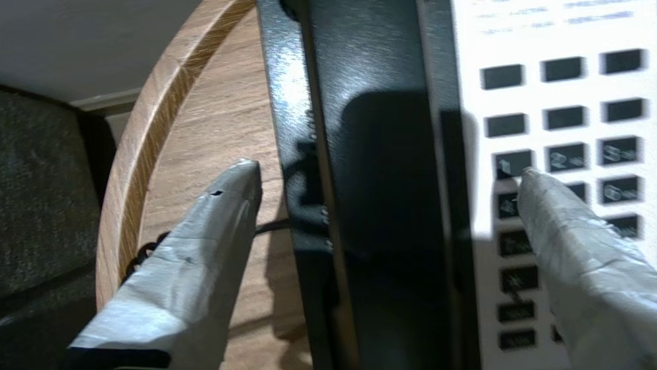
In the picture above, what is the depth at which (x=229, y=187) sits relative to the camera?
12.7 centimetres

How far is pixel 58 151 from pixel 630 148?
2.233 feet

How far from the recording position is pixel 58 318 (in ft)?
1.938

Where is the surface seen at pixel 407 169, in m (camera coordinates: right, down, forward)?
(0.022, -0.004, 0.118)

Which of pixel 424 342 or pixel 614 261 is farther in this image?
pixel 424 342

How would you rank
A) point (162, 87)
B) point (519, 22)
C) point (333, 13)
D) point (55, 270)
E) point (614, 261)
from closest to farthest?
point (614, 261) < point (333, 13) < point (519, 22) < point (162, 87) < point (55, 270)

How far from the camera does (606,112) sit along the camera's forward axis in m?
0.153

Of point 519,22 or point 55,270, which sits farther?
point 55,270

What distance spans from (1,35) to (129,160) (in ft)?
1.198

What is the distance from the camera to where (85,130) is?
732 millimetres

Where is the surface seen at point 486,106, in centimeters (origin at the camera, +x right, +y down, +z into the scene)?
(5.8, -2.9, 15.5)

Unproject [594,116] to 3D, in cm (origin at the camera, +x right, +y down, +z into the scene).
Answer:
(9.9, -2.6, 15.4)

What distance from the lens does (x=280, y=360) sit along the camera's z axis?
20.8 cm

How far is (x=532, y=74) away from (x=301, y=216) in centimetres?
10.1

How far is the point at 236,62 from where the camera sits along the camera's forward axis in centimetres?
20.6

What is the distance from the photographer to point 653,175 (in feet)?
0.512

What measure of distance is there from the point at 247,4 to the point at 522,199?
0.494 ft

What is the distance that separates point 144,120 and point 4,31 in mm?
357

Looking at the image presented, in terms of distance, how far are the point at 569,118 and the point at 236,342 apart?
0.582 ft

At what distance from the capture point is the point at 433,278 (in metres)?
0.123

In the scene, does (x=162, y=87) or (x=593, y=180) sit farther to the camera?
(x=162, y=87)

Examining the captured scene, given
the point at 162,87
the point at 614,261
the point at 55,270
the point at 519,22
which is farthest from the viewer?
the point at 55,270

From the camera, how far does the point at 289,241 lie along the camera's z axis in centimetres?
20.4
